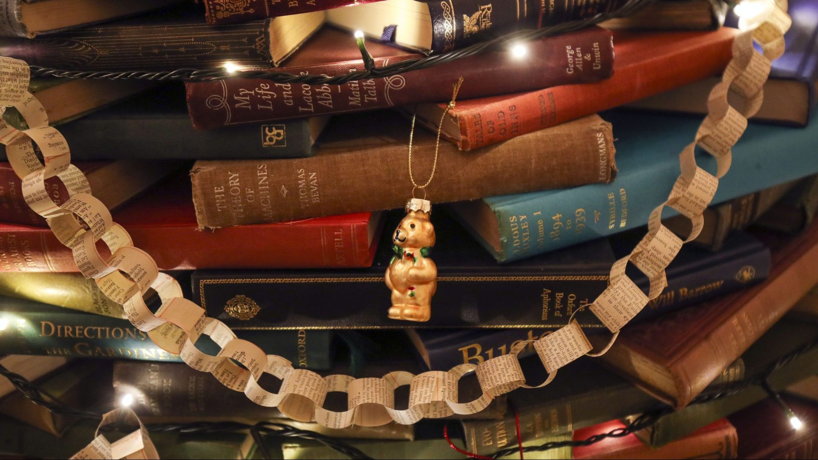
How far do you reckon point (779, 107) is from the red book at (401, 86)? Roughly is fine. Tell me briefly. -> Straight line: 22 cm.
Checking: how far is the navy blue book at (680, 293) from my camera right now? Roughly is fine. Answer in a sentence. -> I'd say 47 cm.
Compute the depth of the red book at (401, 86) in camera coordinates. Roughly is fine. Tell me briefly. -> Roughly 41 cm.
Check which of point (779, 107) and point (260, 117) is farther from the camera. Answer in a sentence. -> Point (779, 107) is further.
How far does point (451, 171) lie from the point of view of this shot? Roughly is fine. Tell me briefly. -> Approximately 42 cm.
does the camera sit more than 20 cm from point (439, 172) -> Yes
